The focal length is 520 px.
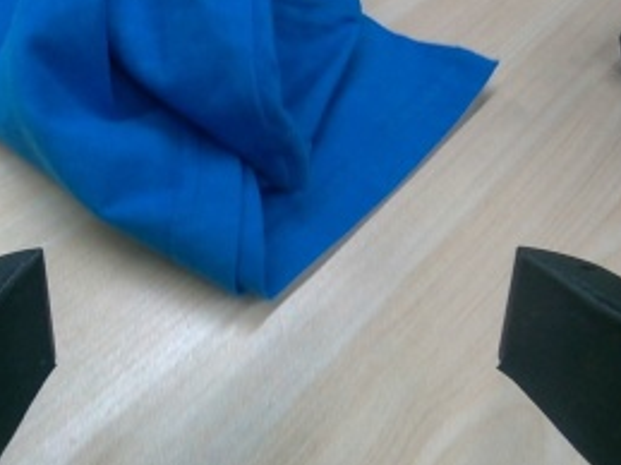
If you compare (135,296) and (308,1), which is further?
(308,1)

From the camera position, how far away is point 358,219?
0.17 meters

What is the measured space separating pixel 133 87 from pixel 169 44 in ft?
0.07

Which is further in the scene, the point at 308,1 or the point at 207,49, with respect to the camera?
the point at 308,1

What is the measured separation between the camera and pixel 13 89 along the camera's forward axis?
13.2 cm

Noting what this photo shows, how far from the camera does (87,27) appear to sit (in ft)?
0.47

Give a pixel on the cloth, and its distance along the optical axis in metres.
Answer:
[207, 113], 0.151 metres

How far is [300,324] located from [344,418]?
0.091ft

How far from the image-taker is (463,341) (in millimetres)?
158

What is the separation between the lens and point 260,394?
0.14m

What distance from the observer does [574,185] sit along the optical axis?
206 mm

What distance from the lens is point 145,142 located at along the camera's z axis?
0.15m

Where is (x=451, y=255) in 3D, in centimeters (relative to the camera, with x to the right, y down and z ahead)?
(4.4, 0.7, 17.5)

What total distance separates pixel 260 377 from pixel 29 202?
0.09m

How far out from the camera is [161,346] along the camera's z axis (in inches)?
5.40

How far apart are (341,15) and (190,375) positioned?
14.8 centimetres

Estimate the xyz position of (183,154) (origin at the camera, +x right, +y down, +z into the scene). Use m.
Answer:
(-0.039, -0.024, 0.156)

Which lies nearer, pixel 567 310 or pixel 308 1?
pixel 567 310
